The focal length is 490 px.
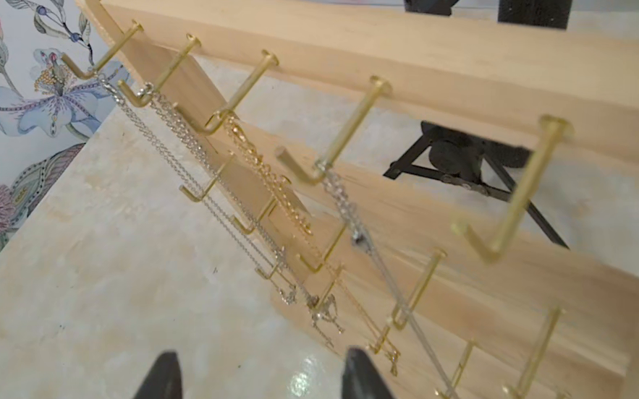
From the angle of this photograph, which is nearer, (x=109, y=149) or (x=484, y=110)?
(x=484, y=110)

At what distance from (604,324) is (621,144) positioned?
0.274 feet

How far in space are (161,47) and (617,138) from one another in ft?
0.532

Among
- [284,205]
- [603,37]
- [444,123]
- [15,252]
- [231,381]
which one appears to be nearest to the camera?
[603,37]

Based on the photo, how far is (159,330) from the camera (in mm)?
439

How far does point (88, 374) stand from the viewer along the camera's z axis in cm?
44.2

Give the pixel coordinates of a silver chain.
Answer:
(347, 211)

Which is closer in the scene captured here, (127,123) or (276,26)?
(276,26)

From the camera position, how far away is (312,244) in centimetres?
31.7

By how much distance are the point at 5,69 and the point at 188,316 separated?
1.308ft

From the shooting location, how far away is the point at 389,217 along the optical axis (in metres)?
0.202

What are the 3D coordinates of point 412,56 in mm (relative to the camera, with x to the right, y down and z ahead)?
(21, -32, 112)

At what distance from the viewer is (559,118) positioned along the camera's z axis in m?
0.099

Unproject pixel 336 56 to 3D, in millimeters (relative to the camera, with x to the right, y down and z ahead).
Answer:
(4, -36, 126)

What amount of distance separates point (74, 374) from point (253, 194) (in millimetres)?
280

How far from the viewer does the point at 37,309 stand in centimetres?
50.4

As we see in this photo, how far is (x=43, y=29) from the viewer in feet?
1.918

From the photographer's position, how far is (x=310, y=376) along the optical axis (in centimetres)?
37.6
